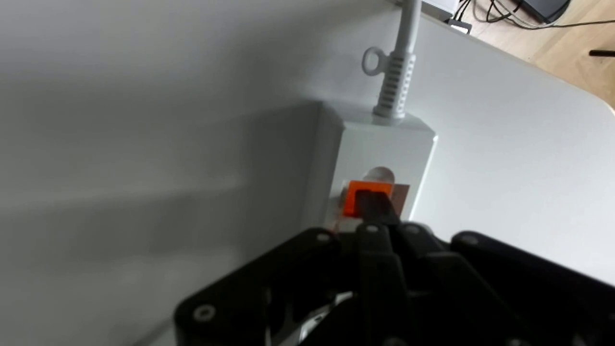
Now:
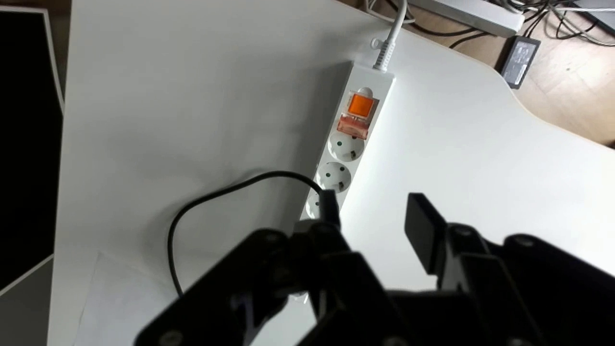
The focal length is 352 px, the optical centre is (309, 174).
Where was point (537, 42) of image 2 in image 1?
[468, 26]
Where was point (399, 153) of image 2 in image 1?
hidden
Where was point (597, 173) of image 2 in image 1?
out of view
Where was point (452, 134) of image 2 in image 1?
[531, 211]
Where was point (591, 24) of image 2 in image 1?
[515, 5]
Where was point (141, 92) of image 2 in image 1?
out of view
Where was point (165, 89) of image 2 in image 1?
out of view
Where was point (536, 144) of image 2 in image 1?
out of view
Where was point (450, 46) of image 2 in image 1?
hidden
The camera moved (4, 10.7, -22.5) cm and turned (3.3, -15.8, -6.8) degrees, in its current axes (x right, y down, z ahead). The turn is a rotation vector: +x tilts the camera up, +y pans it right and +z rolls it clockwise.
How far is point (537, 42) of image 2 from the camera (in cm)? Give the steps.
Same point in image 1: (468, 26)
Lens distortion: small
With the camera's turn undone = (468, 26) rotated by (-3.3, 15.8, 6.8) degrees = (619, 52)
Parallax in x = 619 - 537 = 82 px
Pixels from centre = 619 - 309 = 310 px
Depth = (focal length · move right - pixels from centre · move ahead) / parallax = (352 · 4 - 310 · (-22.5)) / 82 = (1408 - (-6975)) / 82 = 8383 / 82 = 102.2 cm
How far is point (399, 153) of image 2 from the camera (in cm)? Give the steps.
Same point in image 1: hidden, so can't triangulate
Depth by eye ≈ 43.4 cm
